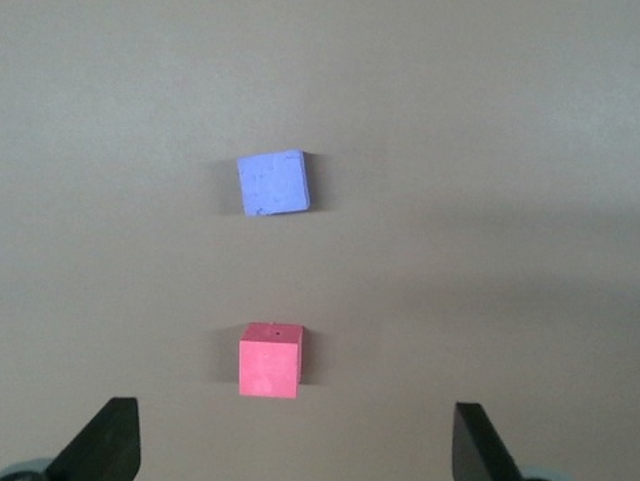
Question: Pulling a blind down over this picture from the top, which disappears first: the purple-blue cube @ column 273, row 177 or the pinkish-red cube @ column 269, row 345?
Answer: the purple-blue cube

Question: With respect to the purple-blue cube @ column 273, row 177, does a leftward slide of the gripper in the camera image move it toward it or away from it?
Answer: toward it

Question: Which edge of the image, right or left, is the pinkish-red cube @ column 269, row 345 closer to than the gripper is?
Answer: left

